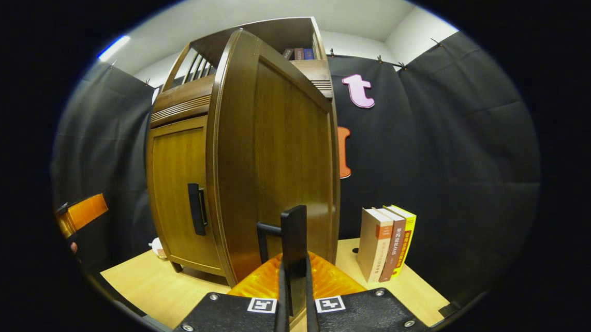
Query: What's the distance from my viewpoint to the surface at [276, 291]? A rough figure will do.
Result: The surface at [276, 291] lies at roughly 7 cm from the camera.
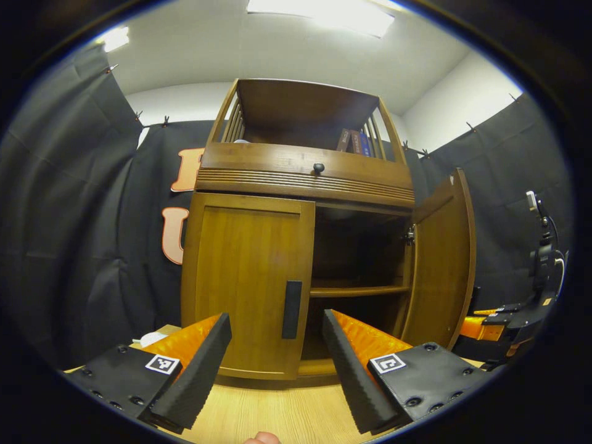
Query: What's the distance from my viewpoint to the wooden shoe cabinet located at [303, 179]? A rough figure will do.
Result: The wooden shoe cabinet located at [303, 179] lies at roughly 45 cm from the camera.
